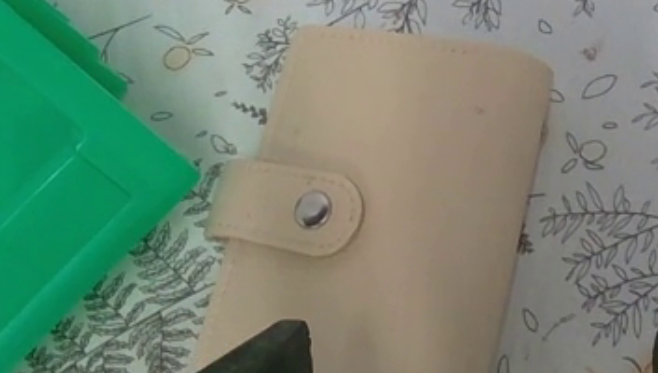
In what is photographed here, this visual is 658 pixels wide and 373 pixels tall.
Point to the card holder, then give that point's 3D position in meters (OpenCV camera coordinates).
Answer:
(386, 235), at (0.015, 0.012, 0.203)

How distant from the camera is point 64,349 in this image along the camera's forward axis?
24.5 centimetres

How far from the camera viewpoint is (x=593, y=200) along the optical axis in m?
0.21

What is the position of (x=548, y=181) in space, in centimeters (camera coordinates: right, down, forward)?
(6.0, -0.1, 21.3)

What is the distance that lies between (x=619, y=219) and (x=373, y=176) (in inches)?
2.58

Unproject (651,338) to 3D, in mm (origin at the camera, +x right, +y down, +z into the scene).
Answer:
(81, 38, 192)

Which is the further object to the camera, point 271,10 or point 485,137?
point 271,10

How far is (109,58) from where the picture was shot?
27.1cm

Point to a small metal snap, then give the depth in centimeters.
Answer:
(315, 211), 20.7 centimeters

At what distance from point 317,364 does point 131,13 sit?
135mm

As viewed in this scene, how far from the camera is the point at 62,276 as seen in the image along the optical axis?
0.22 meters

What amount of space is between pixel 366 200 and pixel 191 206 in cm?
6.2

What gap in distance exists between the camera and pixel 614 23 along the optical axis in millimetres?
220

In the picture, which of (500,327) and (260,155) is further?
(260,155)

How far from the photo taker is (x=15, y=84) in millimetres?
275

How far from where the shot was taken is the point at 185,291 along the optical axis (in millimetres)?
238

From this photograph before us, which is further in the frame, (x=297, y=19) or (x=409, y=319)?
(x=297, y=19)

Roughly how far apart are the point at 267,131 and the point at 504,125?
64 mm

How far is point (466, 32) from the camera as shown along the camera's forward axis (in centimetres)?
23.4
